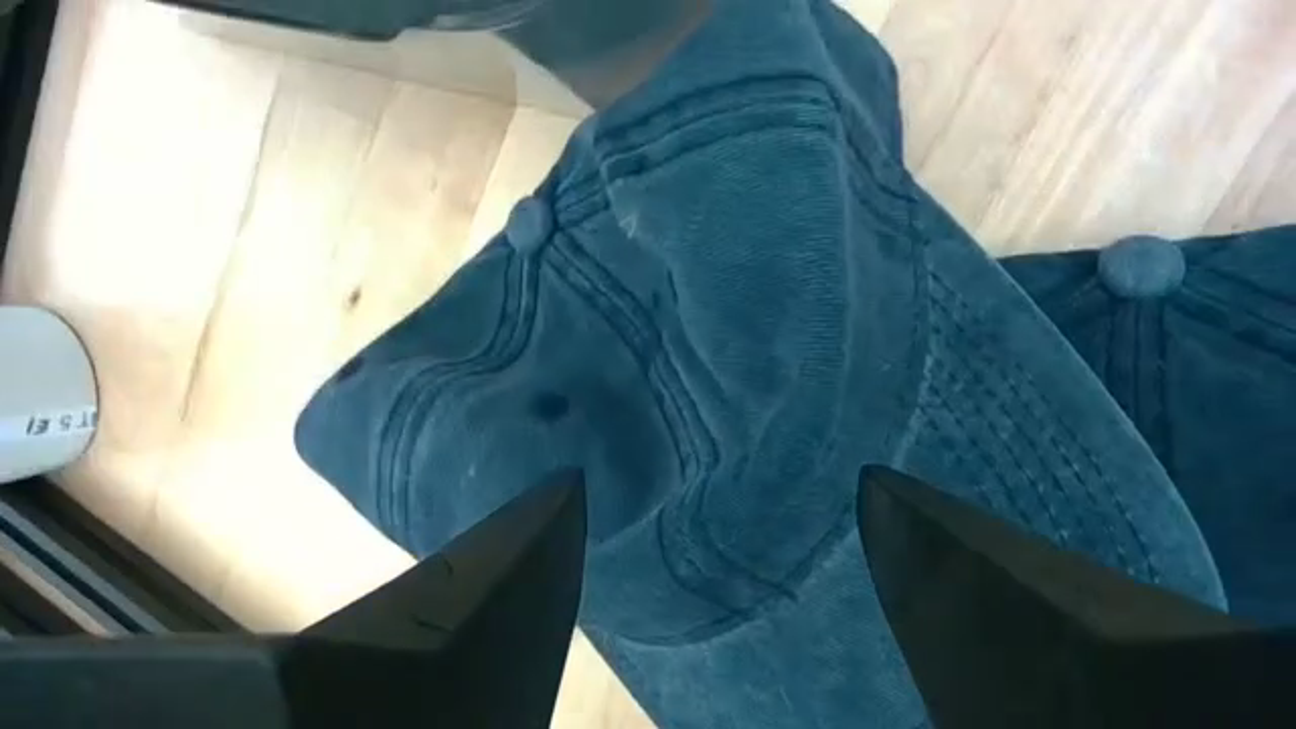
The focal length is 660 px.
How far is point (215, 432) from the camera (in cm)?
26.0
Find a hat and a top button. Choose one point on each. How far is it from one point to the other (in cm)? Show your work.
Hat: pixel (732, 327), depth ≈ 13.8 cm
Top button: pixel (1141, 264), depth ≈ 15.6 cm
Offset in the image plane ≈ 10.2 cm
Depth offset = 15.6 − 13.8 = 1.8 cm
Straight-line distance = √(offset in the image plane² + depth offset²) = √(10.2² + 1.8²) = 10.4 cm
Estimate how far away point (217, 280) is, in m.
0.252
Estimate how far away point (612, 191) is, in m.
0.148
